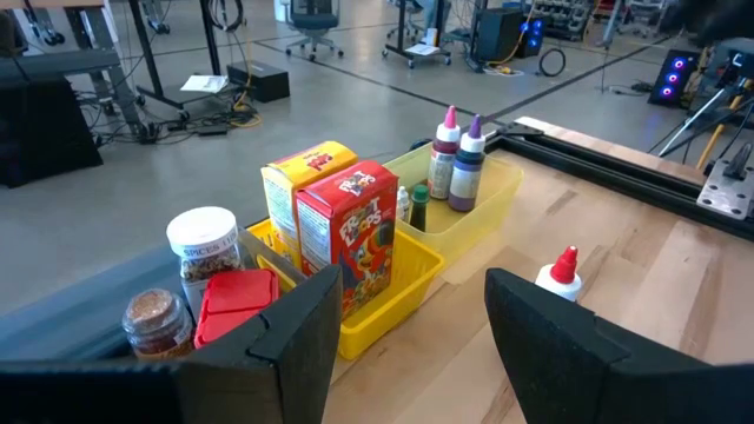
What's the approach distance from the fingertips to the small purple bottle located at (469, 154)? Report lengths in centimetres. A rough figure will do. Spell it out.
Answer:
Thirty-four centimetres
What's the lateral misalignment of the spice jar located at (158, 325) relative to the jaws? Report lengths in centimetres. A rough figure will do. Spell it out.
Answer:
Sixteen centimetres left
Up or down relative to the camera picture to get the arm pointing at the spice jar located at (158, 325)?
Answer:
Down
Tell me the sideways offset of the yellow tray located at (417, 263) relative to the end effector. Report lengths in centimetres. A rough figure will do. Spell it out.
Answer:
Two centimetres right
